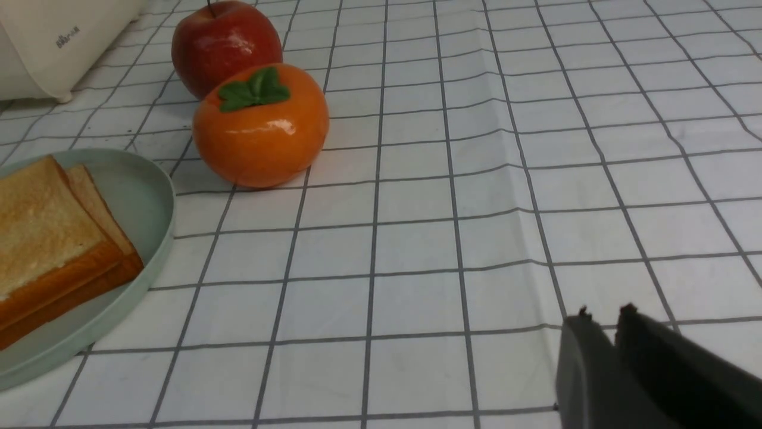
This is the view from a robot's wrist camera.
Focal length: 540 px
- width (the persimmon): 84 mm
